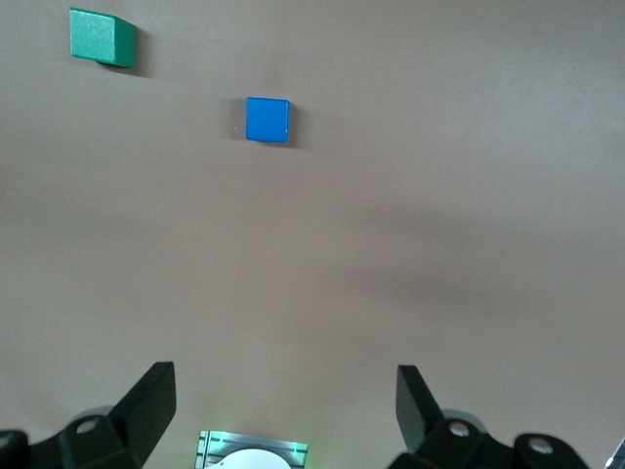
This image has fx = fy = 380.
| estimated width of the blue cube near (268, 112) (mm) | 50 |
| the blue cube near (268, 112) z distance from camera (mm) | 446 |
